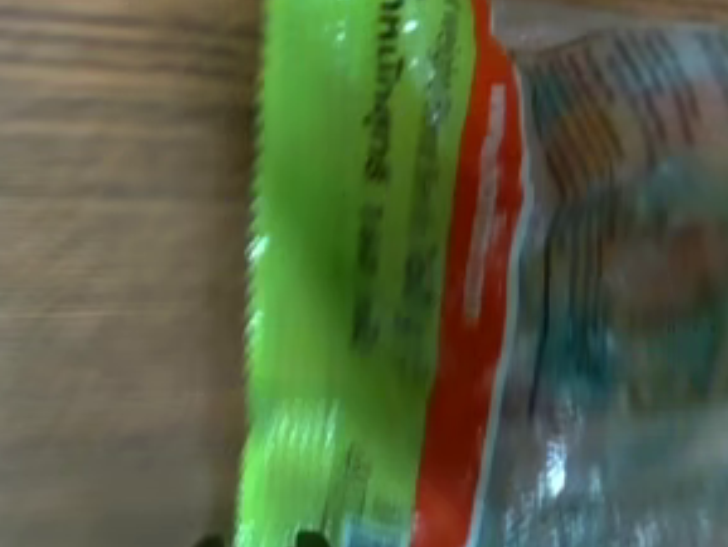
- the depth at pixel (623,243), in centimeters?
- 12 cm.
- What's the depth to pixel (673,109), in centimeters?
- 11 cm.
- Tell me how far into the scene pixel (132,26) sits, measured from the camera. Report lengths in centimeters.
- 11 cm.
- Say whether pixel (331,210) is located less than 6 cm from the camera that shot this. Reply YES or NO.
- NO.
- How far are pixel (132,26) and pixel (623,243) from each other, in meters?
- 0.07 m.
